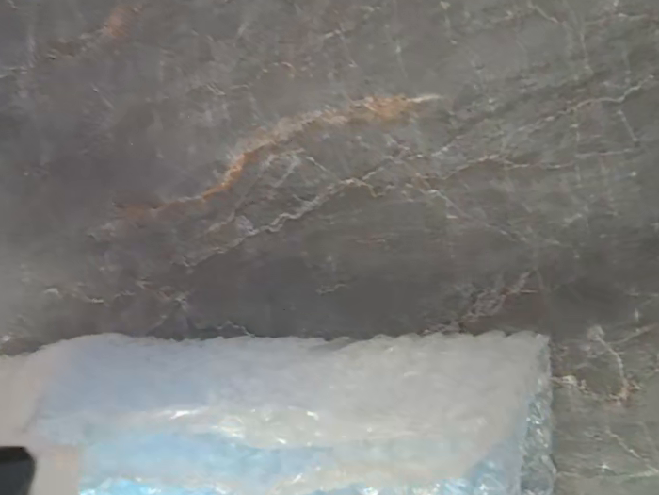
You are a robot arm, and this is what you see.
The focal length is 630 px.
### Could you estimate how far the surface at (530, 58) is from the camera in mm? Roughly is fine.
272 mm

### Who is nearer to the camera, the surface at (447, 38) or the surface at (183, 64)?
the surface at (447, 38)

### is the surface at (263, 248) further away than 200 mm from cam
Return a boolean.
true

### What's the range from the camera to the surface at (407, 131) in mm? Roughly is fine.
285 mm

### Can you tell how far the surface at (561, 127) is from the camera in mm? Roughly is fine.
263 mm

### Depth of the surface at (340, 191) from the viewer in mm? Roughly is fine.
291 mm

